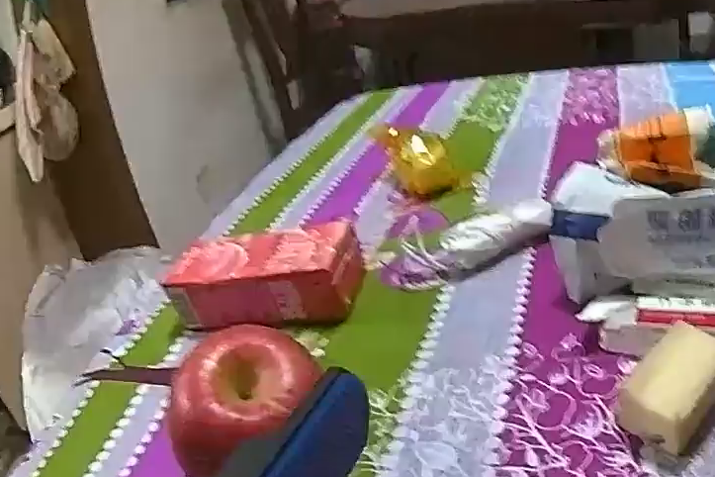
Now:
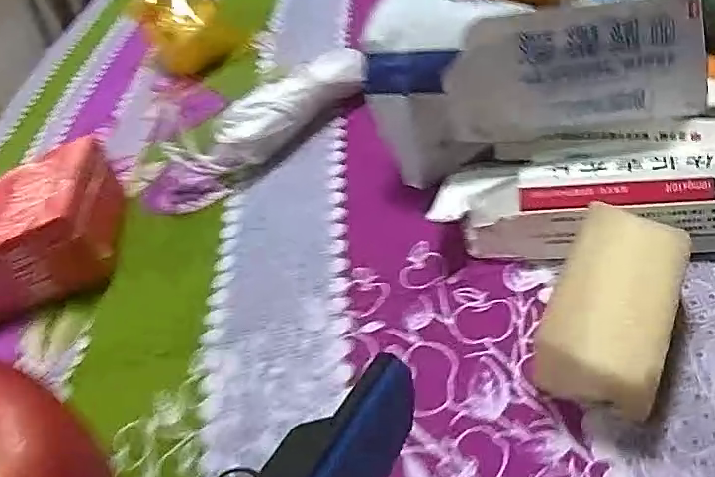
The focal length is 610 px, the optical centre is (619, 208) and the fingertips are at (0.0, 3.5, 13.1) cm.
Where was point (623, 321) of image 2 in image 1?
[676, 387]
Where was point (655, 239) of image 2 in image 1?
[706, 345]
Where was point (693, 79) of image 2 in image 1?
out of view
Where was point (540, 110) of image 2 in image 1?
[660, 261]
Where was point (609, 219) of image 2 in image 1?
[682, 329]
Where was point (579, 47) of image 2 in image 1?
[686, 223]
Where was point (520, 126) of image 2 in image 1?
[646, 270]
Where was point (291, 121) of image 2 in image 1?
[496, 244]
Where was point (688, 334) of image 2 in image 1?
out of view
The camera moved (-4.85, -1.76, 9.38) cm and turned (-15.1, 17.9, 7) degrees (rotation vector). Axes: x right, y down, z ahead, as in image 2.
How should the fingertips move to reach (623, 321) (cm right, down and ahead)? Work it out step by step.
Match in image 1: (676, 387)
Lens distortion: small
With the camera's turn undone = (676, 387) rotated by (15.1, -17.9, -7) degrees = (495, 226)
Disparity in x = 495 - 623 = -128 px
Pixels from centre = 495 - 619 = -124 px
Depth = (focal length × move right - pixels from centre × move ahead) / disparity = (610 × (-4.85) - (-124) × 9.38) / (-128) = (-2958.5 - (-1163.12)) / (-128) = -1795.38 / (-128) = 14.0 cm
Right of the camera = (x - centre x) × depth / focal length = (623 - 619) × 14.0 / 610 = 0.1 cm
Down from the camera = (y - centre y) × depth / focal length = (321 - 208) × 14.0 / 610 = 2.6 cm
Offset = (right, down, depth) - fingertips = (0.1, 2.6, 14.0) - (0.0, 3.5, 13.1) = (0.1, -0.9, 0.9) cm
If I closed now, would that point be between the fingertips? maybe
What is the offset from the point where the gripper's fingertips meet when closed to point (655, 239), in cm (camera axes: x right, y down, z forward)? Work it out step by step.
Match in image 1: (706, 345)
Lens distortion: small
With the camera's turn undone = (706, 345) rotated by (15.1, -17.9, -7) degrees = (519, 182)
Disparity in x = 519 - 655 = -136 px
Pixels from centre = 519 - 619 = -100 px
Depth = (focal length × move right - pixels from centre × move ahead) / disparity = (610 × (-4.85) - (-100) × 9.38) / (-136) = (-2958.5 - (-938)) / (-136) = -2020.5 / (-136) = 14.9 cm
Right of the camera = (x - centre x) × depth / focal length = (655 - 619) × 14.9 / 610 = 0.9 cm
Down from the camera = (y - centre y) × depth / focal length = (239 - 208) × 14.9 / 610 = 0.8 cm
Offset = (right, down, depth) - fingertips = (0.9, 0.8, 14.9) - (0.0, 3.5, 13.1) = (0.9, -2.7, 1.8) cm
If I closed now, would that point be between the fingertips? no
